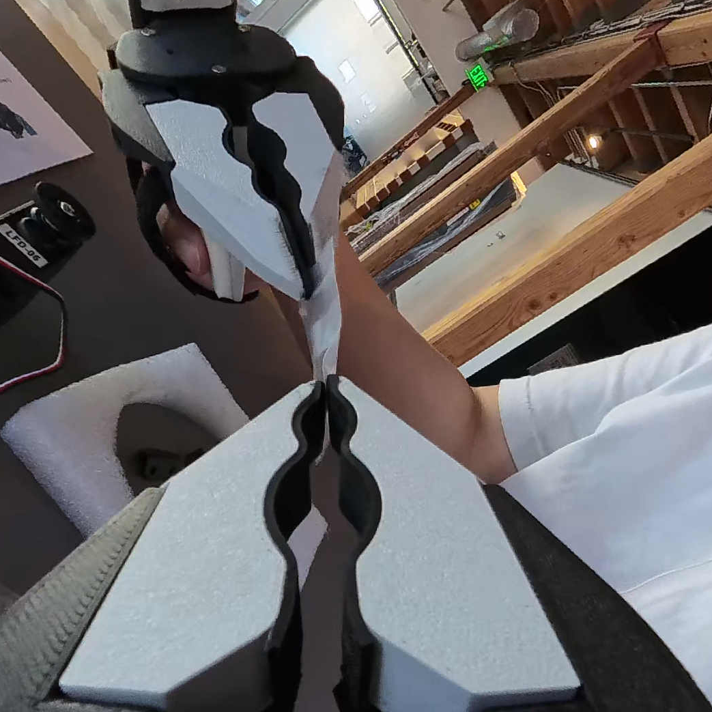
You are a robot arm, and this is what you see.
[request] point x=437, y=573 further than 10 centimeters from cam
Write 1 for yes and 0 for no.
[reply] 0
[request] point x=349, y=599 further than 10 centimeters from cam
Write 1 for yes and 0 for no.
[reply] 0
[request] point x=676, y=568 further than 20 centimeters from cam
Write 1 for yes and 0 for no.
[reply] 1
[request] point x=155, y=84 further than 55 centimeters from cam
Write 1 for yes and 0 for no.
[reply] 0
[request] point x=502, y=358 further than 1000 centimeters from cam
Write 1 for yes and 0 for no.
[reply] 0
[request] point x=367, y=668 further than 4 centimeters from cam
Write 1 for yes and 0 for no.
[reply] 1
